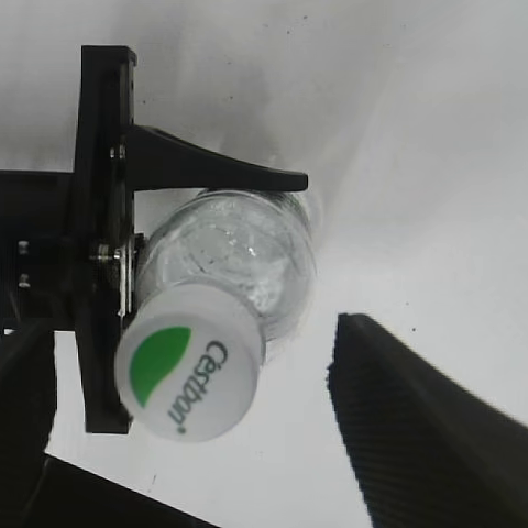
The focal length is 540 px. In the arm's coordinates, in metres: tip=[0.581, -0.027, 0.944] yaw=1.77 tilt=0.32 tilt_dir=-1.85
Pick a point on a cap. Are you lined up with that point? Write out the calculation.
Cap: pixel (189, 374)
Where the gripper would land: (195, 357)
Gap right in the picture ≈ 0.001 m
Gap up in the picture ≈ 0.001 m
Picture right, in the arm's axes = (cos(yaw), sin(yaw)) = (cos(1.77), sin(1.77)) = (-0.198, 0.980)
Picture up, in the arm's axes = (-sin(yaw), cos(yaw)) = (-0.980, -0.198)
Move = gap right · picture right + gap up · picture up = 0.001 · (-0.198, 0.980) + 0.001 · (-0.980, -0.198) = (-0.001, 0.001) m
Target = tip + move = (0.581, -0.027) + (-0.001, 0.001) = (0.580, -0.026) m
Length of the move = √((-0.001)² + 0.001²) = 0.001 m
Lined up (within 0.02 m)? 0.001 < 0.02, so yes
